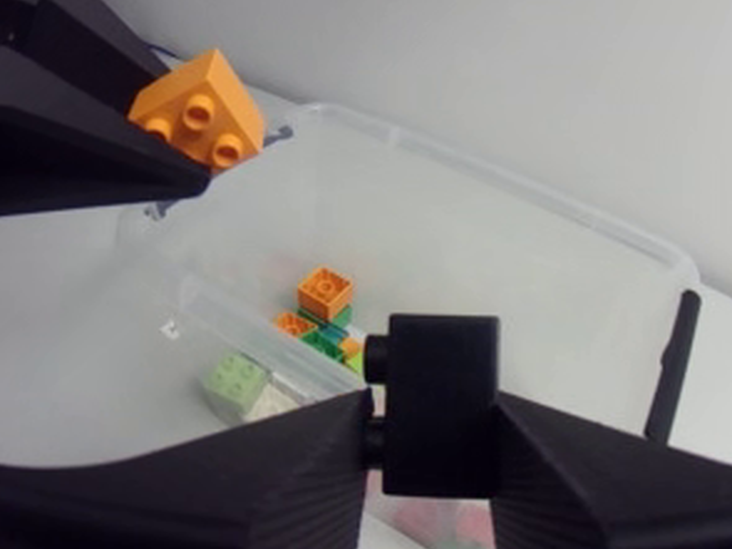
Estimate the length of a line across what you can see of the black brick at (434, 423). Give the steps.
Actual span ≈ 3.3 cm
Endpoints: (434, 316), (434, 495)
Span in the image = 495 - 316 = 179 px
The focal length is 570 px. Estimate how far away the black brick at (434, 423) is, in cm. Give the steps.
Distance = focal length · actual span / span in the image = 570 · 3.3 / 179 = 10.5 cm
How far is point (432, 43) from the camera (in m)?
0.617
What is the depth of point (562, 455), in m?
0.064
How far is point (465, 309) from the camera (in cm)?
40.8
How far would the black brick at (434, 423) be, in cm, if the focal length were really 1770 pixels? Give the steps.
Distance = focal length · actual span / span in the image = 1770 · 3.3 / 179 = 32.6 cm
